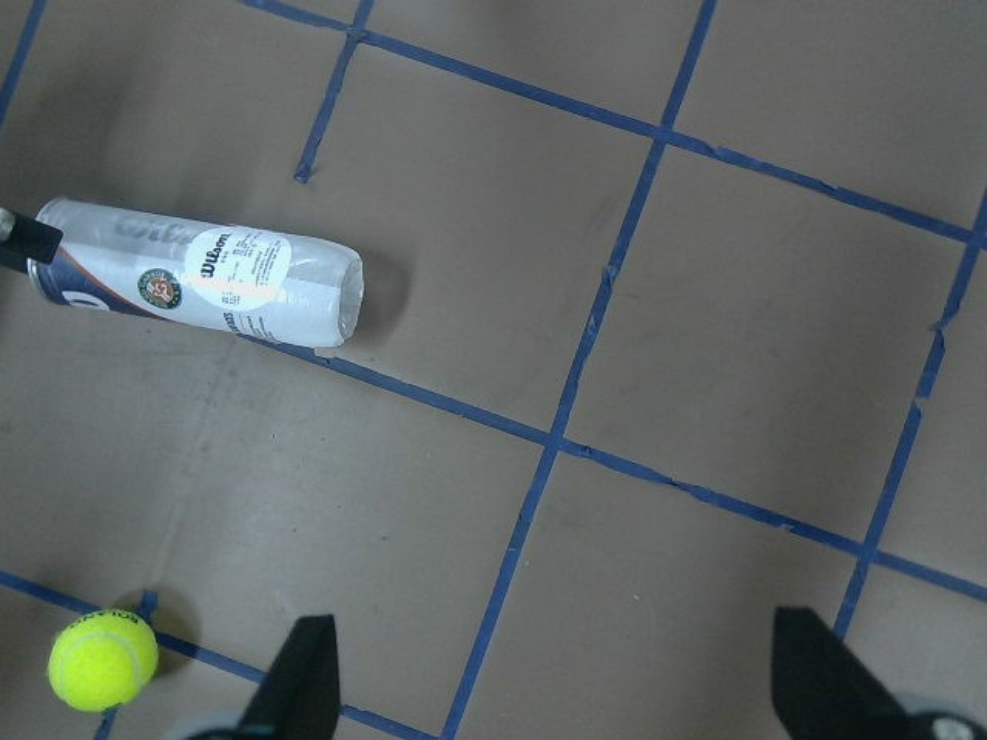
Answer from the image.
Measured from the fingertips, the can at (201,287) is 384 mm away.
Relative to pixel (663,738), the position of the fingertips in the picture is higher.
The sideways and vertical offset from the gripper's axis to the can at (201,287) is 205 mm left and 83 mm up.
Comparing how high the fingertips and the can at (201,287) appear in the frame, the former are lower.
